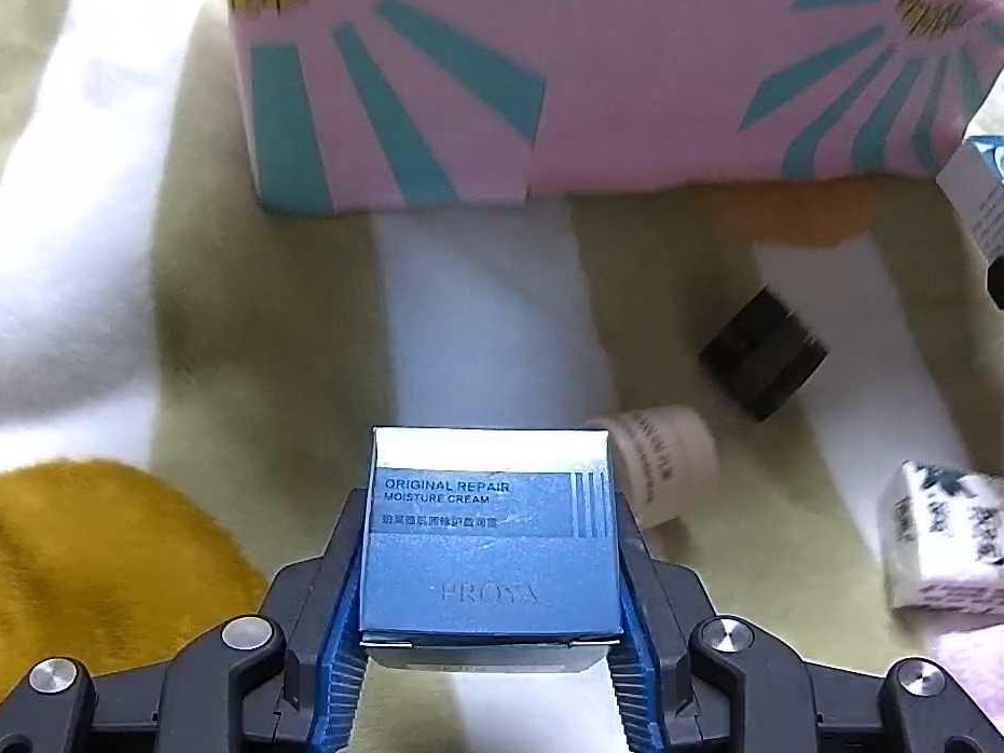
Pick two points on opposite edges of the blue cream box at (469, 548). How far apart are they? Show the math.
Actual size ≈ 3.7 cm
Endpoints: (364, 547), (617, 550)
Apparent size = √((617 - 364)² + (550 - 547)²) = 253 px
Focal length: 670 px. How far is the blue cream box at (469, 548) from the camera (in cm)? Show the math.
Depth = focal length × actual size / apparent size = 670 × 3.7 / 253 = 9.8 cm
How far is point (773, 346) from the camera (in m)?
0.200
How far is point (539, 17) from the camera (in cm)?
16.2
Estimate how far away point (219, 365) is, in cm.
18.3
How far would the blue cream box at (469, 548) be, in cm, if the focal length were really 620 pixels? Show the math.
Depth = focal length × actual size / apparent size = 620 × 3.7 / 253 = 9.1 cm
